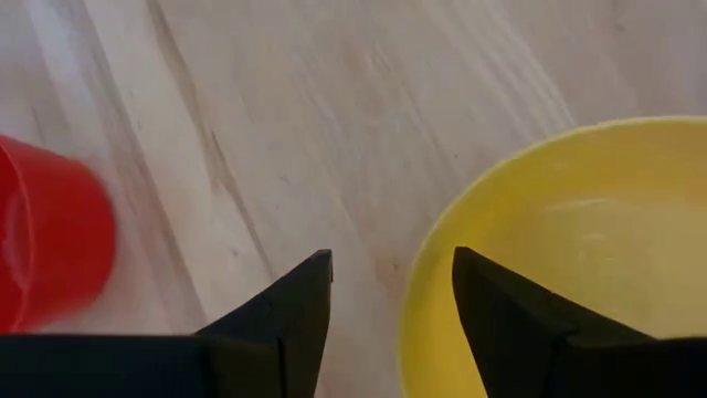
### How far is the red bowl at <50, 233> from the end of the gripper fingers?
about 16.2 cm

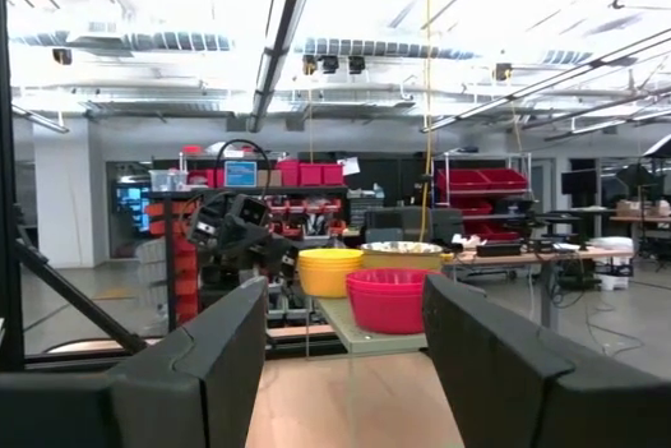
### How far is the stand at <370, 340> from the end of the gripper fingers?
about 36.5 cm

